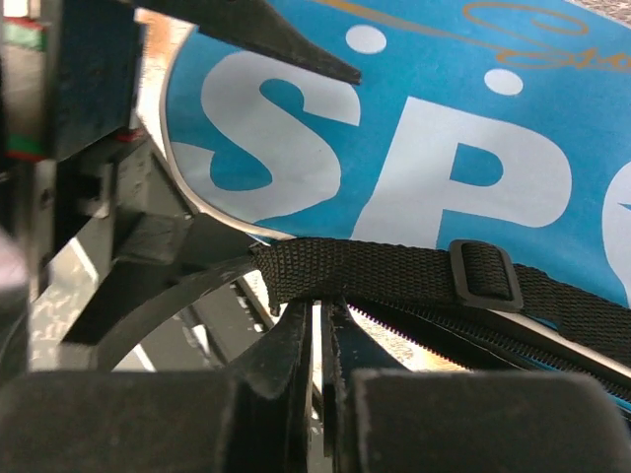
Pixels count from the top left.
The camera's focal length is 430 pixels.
Please compute the straight-line distance between the spot at pixel (x=595, y=209) and the spot at pixel (x=34, y=178). Report lengths in inches. Just the number. 7.5
What's the camera depth reading for the spot at pixel (x=463, y=282) in inches? Just the number. 4.9
depth from camera for the spot at pixel (x=588, y=193)
Report lengths in inches. Just the number. 6.7
If I'm looking through this camera, how far away is the spot at pixel (x=34, y=178) in inches? Just the number. 4.2
Guess how far the spot at pixel (x=53, y=44) is from the lens. Report lengths in inches. Just the number. 3.6
